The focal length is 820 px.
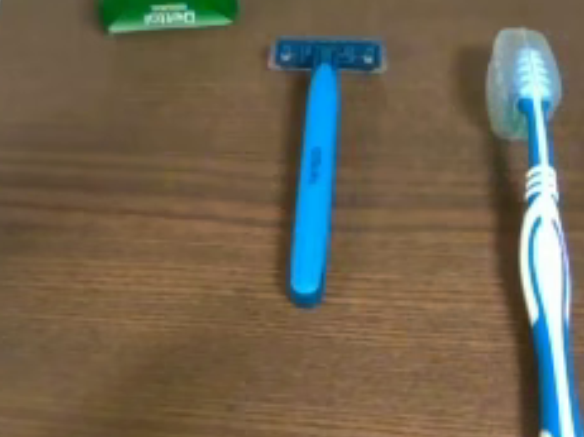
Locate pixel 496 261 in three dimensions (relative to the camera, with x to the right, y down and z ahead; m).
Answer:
(0.061, 0.013, 0.267)

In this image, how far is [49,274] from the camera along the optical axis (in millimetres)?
263

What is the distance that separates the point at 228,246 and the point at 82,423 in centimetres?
7.4

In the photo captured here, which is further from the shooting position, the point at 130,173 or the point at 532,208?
the point at 130,173

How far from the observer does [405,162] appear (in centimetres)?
29.2

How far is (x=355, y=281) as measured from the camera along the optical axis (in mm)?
263

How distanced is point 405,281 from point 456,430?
1.90 inches

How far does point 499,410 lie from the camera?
0.779 feet

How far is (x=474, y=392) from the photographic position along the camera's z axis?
240 millimetres

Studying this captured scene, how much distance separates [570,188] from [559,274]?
48mm

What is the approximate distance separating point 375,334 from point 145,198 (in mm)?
91

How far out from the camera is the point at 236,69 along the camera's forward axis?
0.323m

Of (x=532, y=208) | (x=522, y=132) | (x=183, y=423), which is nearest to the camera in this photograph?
(x=183, y=423)

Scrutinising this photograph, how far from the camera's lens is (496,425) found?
235 millimetres

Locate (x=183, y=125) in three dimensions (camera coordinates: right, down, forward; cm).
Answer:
(-4.1, -3.5, 30.4)

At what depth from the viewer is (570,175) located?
0.288 metres

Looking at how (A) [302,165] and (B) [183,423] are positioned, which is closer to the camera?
(B) [183,423]

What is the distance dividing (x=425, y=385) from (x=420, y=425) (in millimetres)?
12

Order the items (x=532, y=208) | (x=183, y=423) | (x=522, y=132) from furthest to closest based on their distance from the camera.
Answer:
(x=522, y=132)
(x=532, y=208)
(x=183, y=423)

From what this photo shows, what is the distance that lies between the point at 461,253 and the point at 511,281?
0.055 ft

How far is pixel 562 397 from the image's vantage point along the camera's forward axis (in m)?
0.228

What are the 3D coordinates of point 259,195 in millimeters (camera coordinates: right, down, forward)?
(-12, -8, 283)
